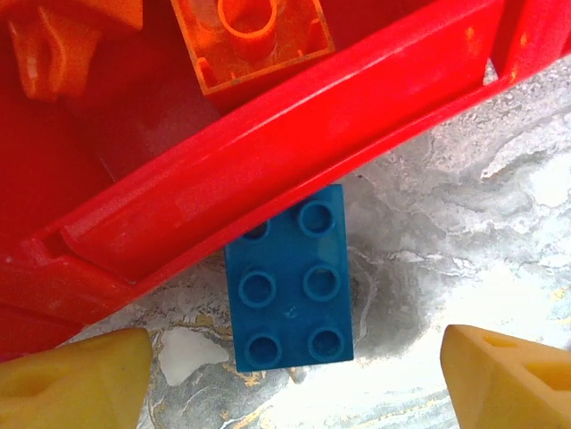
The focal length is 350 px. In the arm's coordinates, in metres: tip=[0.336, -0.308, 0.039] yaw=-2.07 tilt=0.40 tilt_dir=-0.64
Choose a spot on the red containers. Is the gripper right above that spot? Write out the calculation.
Red containers: at (268, 178)
Where the gripper would land: (294, 346)
Offset right in the image: about -0.006 m
Offset up in the image: about 0.043 m
Image right, in the arm's axes = (cos(yaw), sin(yaw)) = (cos(-2.07), sin(-2.07)) = (-0.479, -0.878)
Image up, in the arm's axes = (-sin(yaw), cos(yaw)) = (0.878, -0.479)
Move = offset right * image right + offset up * image up = -0.006 * (-0.479, -0.878) + 0.043 * (0.878, -0.479) = (0.041, -0.015) m
Goal = tip + move = (0.336, -0.308) + (0.041, -0.015) = (0.377, -0.323) m
Distance to move = sqrt(0.041^2 + (-0.015)^2) = 0.044 m
Lined up (within 0.02 m)? 0.044 >= 0.02, so no
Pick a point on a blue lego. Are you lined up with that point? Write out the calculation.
Blue lego: at (291, 295)
Where the gripper would land: (294, 346)
Offset right in the image: about 0.000 m
Offset up in the image: about 0.015 m
Image right, in the arm's axes = (cos(yaw), sin(yaw)) = (cos(-2.07), sin(-2.07)) = (-0.479, -0.878)
Image up, in the arm's axes = (-sin(yaw), cos(yaw)) = (0.878, -0.479)
Move = offset right * image right + offset up * image up = 0.000 * (-0.479, -0.878) + 0.015 * (0.878, -0.479) = (0.013, -0.007) m
Goal = tip + move = (0.336, -0.308) + (0.013, -0.007) = (0.349, -0.315) m
Distance to move = sqrt(0.013^2 + (-0.007)^2) = 0.015 m
Lined up (within 0.02 m)? 0.015 < 0.02, so yes
